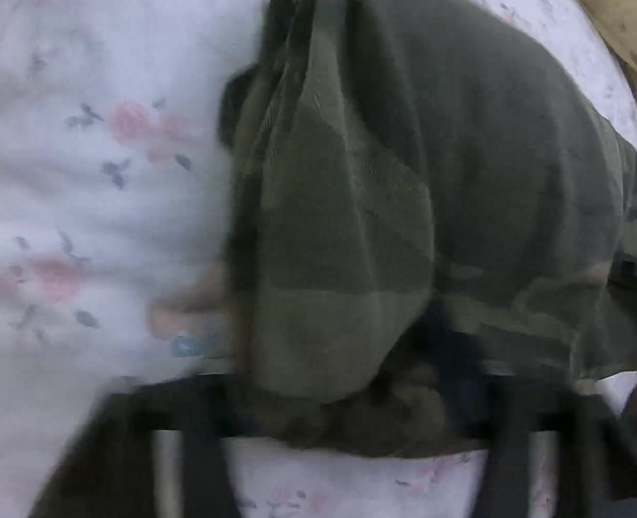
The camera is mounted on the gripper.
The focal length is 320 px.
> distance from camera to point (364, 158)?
It's roughly 84 mm from the lens.
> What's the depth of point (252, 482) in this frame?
Around 115 mm.
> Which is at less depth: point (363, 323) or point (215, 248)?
That would be point (363, 323).
